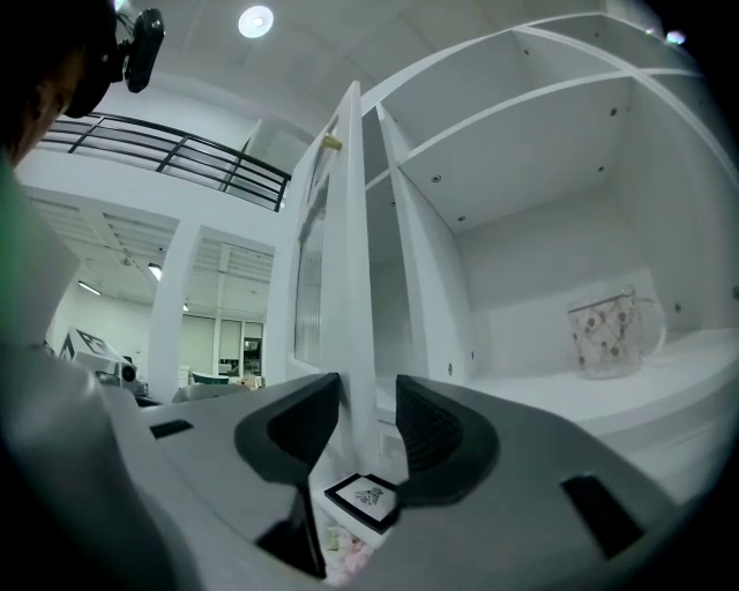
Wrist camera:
[INFO] nearest pick (the point at [239, 268], the point at [483, 313]): the point at [483, 313]
[INFO] nearest pick (the point at [487, 161], the point at [348, 211]): the point at [348, 211]
[INFO] nearest pick (the point at [240, 165], the point at [530, 286]): the point at [530, 286]
[INFO] the point at [493, 306] distance from viewpoint: 11.9 inches
